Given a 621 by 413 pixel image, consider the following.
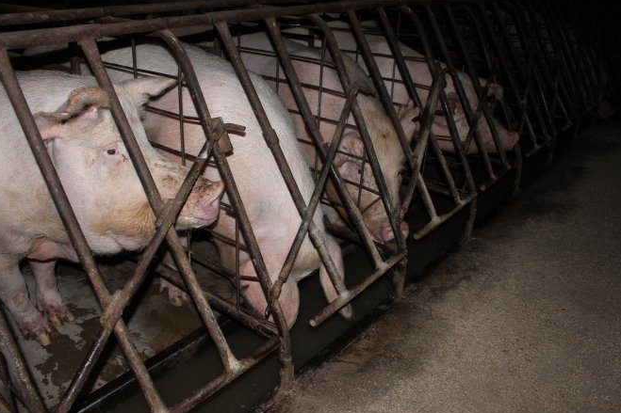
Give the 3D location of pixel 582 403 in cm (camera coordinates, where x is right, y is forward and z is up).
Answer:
(138, 262, -100)

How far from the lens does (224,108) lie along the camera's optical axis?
117 inches

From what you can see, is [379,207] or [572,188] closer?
[379,207]

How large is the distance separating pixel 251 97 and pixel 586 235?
3.19 metres

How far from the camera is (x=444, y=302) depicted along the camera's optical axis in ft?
11.0

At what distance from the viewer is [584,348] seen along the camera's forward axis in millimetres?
2985

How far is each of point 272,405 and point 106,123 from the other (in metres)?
1.53

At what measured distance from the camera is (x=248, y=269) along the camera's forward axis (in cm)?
275

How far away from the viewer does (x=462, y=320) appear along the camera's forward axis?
3.18 metres

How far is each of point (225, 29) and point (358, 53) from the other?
2.87 meters

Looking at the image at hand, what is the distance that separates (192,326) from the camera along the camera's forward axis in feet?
11.2

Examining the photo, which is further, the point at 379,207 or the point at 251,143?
the point at 379,207

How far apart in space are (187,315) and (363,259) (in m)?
1.53

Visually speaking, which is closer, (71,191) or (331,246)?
(71,191)

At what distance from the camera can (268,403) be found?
96.2 inches

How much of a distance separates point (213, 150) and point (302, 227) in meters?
0.59

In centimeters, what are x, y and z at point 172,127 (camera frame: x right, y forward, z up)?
(-83, 316, 48)

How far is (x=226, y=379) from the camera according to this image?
2.15 metres

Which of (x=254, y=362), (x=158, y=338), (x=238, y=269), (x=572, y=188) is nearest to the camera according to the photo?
(x=254, y=362)

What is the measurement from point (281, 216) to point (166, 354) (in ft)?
3.29

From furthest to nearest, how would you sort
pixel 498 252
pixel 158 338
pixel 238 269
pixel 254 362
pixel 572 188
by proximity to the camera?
pixel 572 188, pixel 498 252, pixel 158 338, pixel 238 269, pixel 254 362

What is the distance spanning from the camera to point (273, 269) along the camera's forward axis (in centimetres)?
272

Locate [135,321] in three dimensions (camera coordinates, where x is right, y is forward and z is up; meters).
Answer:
(-1.15, 3.41, -0.76)
